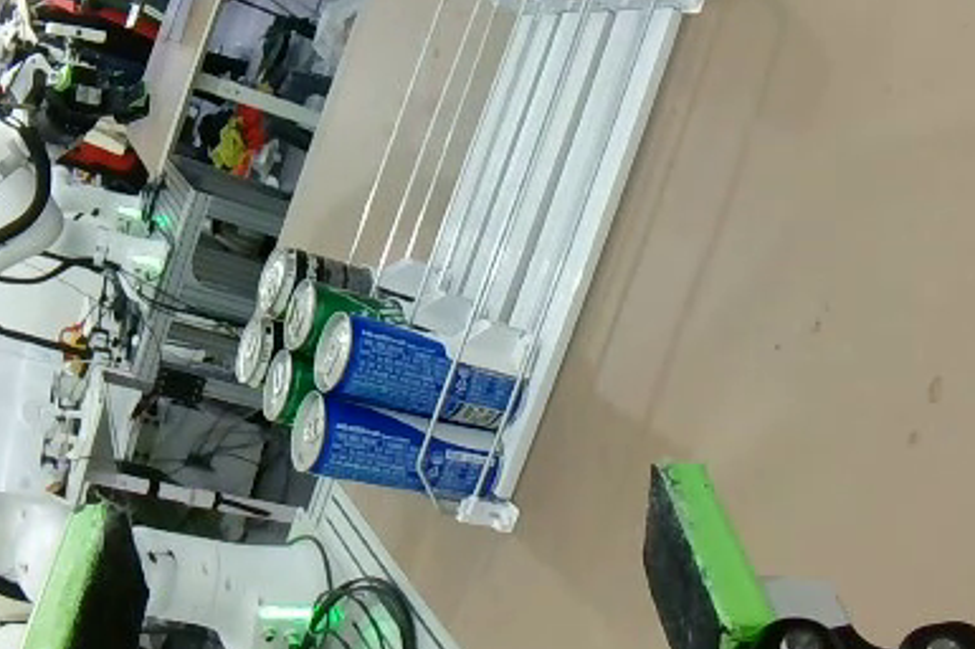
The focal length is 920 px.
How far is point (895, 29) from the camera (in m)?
0.415
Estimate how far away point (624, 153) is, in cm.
58.6
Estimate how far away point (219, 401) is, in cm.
310.9
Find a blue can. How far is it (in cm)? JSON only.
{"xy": [348, 442], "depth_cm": 55.5}
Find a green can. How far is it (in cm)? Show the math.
Position in the image: (287, 386)
Opposite edges: (272, 422), (299, 359)
Size in the image = √((299 - 272)² + (422 - 359)²) = 69 px
Real size ≈ 4.9 cm
Distance = focal length · real size / size in the image = 920 · 4.9 / 69 = 65.3 cm
